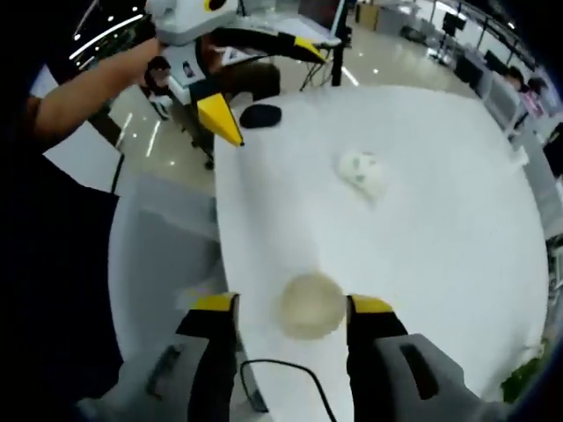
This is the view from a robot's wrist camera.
please estimate depth for the cream paper cup
Report lengths in mm. Roughly is fine. Use a full sentence. -> Measured from the camera, the cream paper cup is 170 mm away.
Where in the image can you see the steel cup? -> The camera can't see the steel cup from here.
From the camera's point of view, which is nearer: point 224,98 or point 207,225? Use a full sentence. -> Point 224,98 and point 207,225 differ in depth, and the closer of them is point 224,98.
